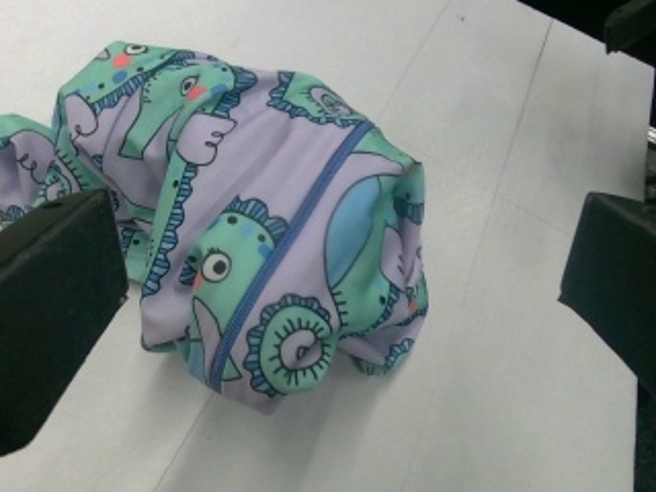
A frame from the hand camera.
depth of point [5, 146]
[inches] 7.3 inches, roughly.
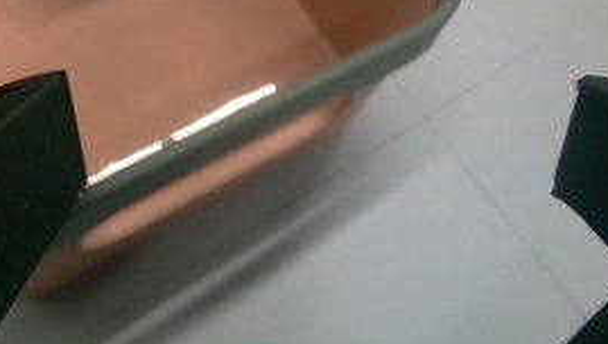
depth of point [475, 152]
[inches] 8.7 inches, roughly.
